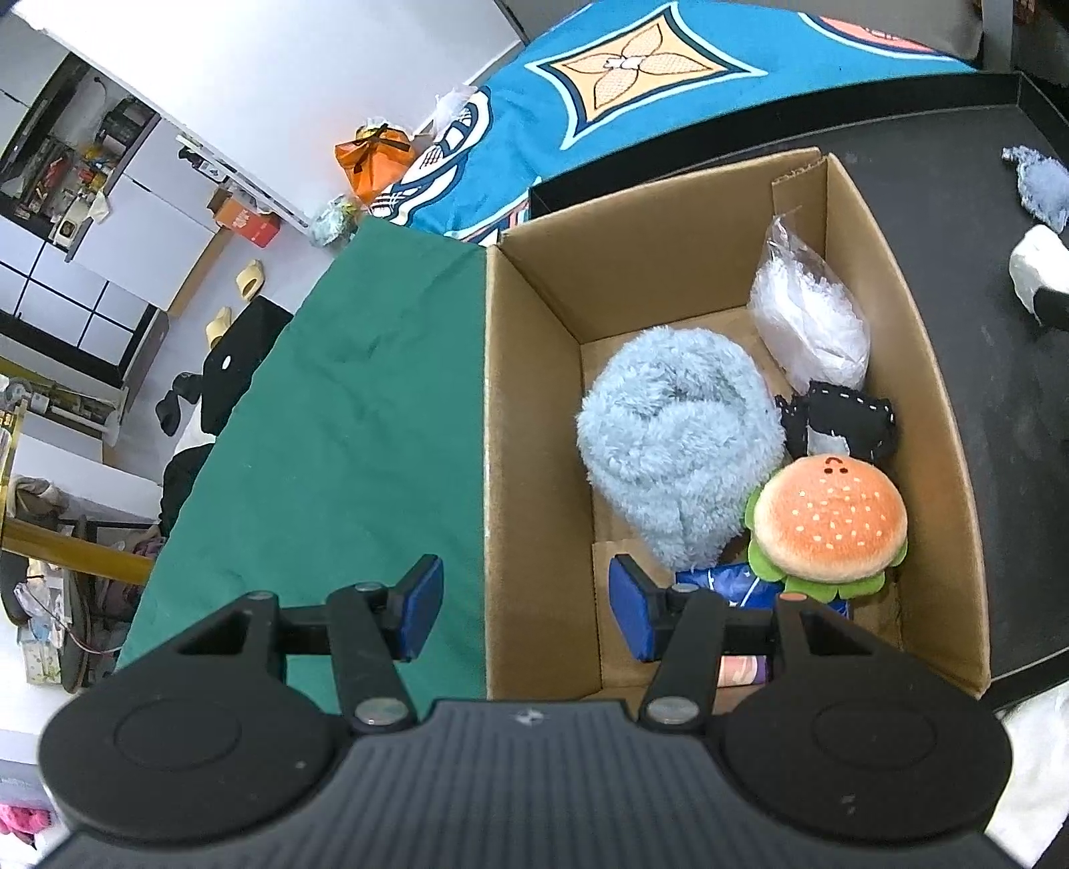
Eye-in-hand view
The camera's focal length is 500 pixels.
* **the green cloth @ (361, 400)/the small black stitched pouch @ (834, 420) farther from lens:** The green cloth
* **the fluffy pale-blue rolled towel @ (675, 440) width:** 7 centimetres
* **range to the orange burger plush @ (829, 522):** 13 centimetres
